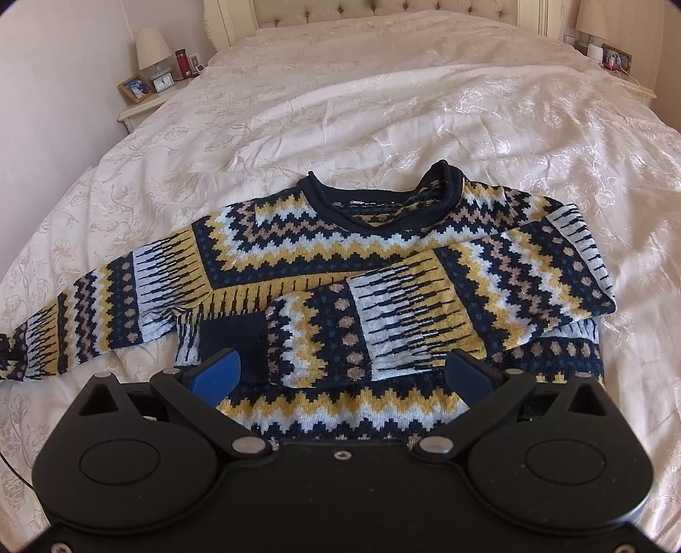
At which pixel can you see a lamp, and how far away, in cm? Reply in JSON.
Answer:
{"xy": [151, 44], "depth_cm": 110.9}

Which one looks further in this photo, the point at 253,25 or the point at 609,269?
the point at 253,25

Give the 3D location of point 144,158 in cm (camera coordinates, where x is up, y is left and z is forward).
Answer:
(24.7, 40.9, 52.0)

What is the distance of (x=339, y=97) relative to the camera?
564mm

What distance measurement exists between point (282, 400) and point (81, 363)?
248mm

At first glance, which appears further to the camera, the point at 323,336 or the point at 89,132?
the point at 89,132

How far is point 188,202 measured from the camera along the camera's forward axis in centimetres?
40.1

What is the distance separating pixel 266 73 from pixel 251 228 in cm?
72.7

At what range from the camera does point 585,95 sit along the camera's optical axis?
1.820 feet

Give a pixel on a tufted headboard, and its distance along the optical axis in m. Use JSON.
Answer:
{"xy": [383, 8], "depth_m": 1.081}

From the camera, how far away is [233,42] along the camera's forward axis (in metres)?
1.24

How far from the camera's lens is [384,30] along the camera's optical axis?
895 millimetres

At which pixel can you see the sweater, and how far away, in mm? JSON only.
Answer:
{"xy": [349, 255], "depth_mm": 311}

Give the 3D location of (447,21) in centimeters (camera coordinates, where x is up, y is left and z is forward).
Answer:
(100.7, -40.2, 89.0)

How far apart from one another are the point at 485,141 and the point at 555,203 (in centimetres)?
14.5

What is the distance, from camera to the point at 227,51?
3.413 ft

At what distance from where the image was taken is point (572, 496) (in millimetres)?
34

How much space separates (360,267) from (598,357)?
9.40 inches

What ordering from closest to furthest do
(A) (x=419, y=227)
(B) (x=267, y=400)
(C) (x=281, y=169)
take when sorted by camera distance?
1. (B) (x=267, y=400)
2. (A) (x=419, y=227)
3. (C) (x=281, y=169)

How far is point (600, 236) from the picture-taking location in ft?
0.90
